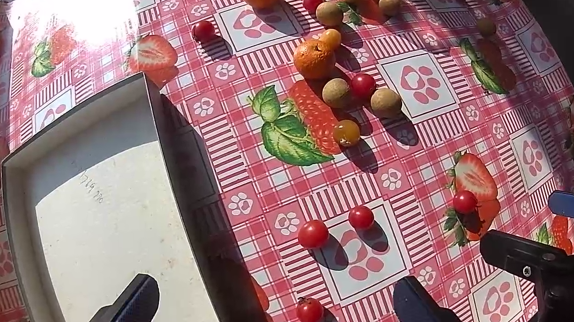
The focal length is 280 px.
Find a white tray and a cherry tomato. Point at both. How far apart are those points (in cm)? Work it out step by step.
White tray: pixel (92, 211), depth ≈ 22.6 cm
Cherry tomato: pixel (313, 233), depth ≈ 20.9 cm
Gap in the image plane ≈ 20.0 cm
Depth gap = 22.6 - 20.9 = 1.7 cm
Straight-line distance = sqrt(gap in the image plane^2 + depth gap^2) = sqrt(20.0^2 + 1.7^2) = 20.1 cm
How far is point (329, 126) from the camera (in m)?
0.236
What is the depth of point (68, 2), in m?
0.263
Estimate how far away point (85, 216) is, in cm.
22.5
